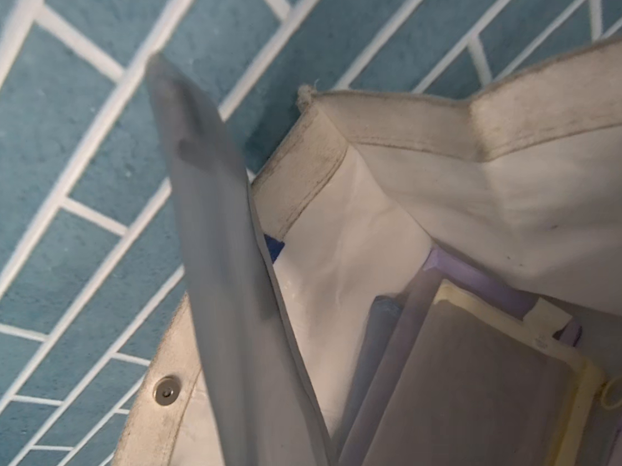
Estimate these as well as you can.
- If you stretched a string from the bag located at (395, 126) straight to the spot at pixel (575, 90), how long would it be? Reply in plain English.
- That's roughly 5.1 cm.
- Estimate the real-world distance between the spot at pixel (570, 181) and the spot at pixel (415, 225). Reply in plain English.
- Roughly 9.2 cm.
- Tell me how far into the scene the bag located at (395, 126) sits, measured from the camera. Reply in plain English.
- Close to 15.5 cm.
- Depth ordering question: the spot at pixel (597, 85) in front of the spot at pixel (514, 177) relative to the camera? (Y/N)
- Y
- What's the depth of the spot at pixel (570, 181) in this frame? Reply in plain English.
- Close to 15.4 cm.
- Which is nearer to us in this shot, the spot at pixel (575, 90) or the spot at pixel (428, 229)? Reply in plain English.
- Going with the spot at pixel (575, 90).
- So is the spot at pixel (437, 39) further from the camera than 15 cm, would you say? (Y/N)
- Y
